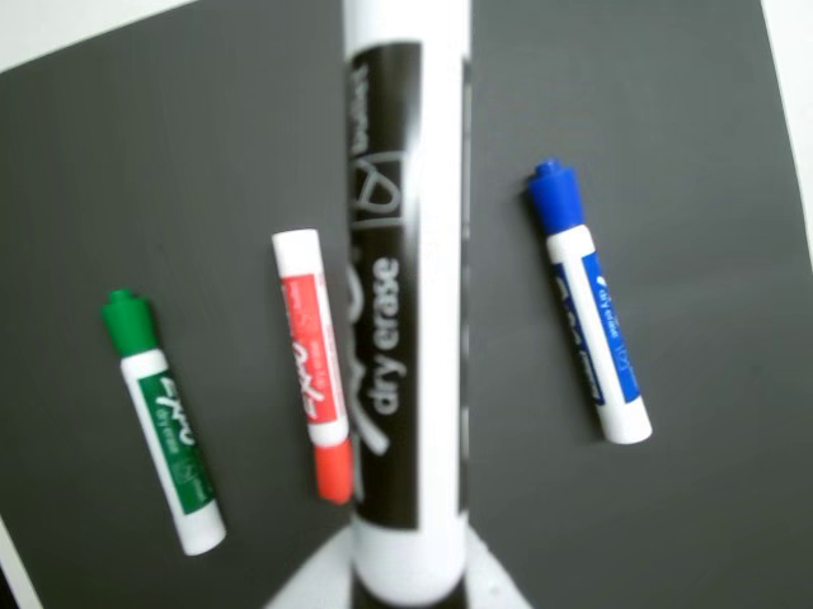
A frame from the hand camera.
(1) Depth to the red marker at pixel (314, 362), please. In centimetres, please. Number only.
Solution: 18.5
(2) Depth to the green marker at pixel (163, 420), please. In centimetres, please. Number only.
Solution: 19.5
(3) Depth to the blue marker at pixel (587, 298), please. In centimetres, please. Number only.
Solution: 17.7
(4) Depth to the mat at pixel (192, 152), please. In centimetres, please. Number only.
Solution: 19.4
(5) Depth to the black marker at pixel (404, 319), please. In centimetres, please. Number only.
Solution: 6.1
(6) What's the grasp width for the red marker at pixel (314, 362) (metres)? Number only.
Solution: 0.017
